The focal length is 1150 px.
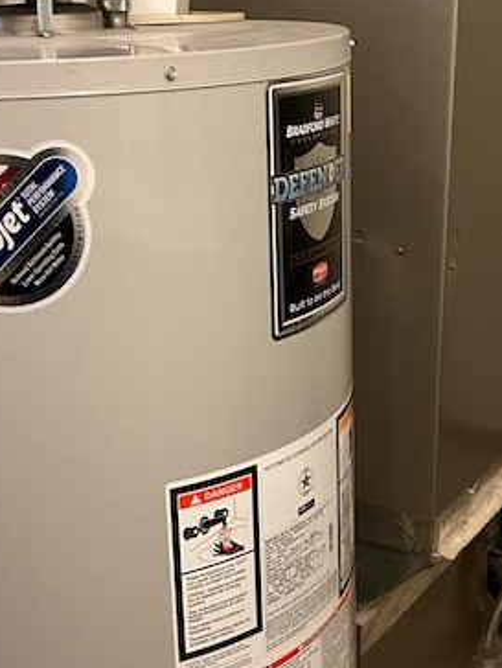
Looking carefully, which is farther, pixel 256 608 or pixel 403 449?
pixel 403 449

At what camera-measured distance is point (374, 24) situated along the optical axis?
142 cm

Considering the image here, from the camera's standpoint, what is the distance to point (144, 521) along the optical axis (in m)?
0.93

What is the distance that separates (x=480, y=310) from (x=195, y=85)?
861 millimetres

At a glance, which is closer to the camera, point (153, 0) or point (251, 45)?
point (251, 45)

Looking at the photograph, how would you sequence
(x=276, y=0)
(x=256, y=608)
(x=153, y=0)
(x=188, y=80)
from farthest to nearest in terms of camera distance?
1. (x=276, y=0)
2. (x=153, y=0)
3. (x=256, y=608)
4. (x=188, y=80)

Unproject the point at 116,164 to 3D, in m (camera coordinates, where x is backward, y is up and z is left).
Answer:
(-0.84, 0.12, 0.10)

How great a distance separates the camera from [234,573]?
989 mm

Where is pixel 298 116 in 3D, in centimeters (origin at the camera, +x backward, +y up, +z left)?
(-95, 18, -4)

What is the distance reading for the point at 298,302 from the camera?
1.00 metres

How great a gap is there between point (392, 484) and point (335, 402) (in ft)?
1.76

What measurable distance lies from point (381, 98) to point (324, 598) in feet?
2.13

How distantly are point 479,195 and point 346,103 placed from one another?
1.78 feet

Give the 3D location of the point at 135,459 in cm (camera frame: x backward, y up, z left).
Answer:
(-91, -10, 9)

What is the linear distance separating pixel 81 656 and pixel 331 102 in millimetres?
514

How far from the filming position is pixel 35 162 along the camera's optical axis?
823 mm

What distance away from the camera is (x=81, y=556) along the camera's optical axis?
922mm

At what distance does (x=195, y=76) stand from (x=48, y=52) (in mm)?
111

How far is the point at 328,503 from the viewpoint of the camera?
1.10 metres

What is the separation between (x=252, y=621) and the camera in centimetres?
101

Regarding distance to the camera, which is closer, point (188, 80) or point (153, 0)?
point (188, 80)

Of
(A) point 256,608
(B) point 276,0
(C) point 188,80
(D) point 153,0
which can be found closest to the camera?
(C) point 188,80

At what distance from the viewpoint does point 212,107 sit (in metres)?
0.88
